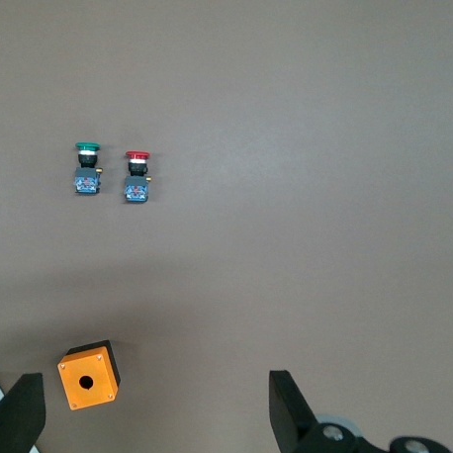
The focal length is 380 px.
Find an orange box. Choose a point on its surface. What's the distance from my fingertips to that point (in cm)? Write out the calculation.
Where the fingertips would meet: pixel (157, 378), depth ≈ 16.4 cm
Orange box: pixel (88, 371), depth ≈ 59.3 cm
Forward = object depth − fingertip depth = 59.3 − 16.4 = 42.9 cm
Right of the fingertips ≈ -13.5 cm
Down from the fingertips ≈ 14.6 cm
Total distance = √(forward² + right² + down²) = √(42.9² + (-13.5)² + 14.6²) = 47.3 cm
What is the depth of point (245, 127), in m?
0.618
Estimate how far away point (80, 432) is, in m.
0.671
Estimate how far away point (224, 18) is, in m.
0.599
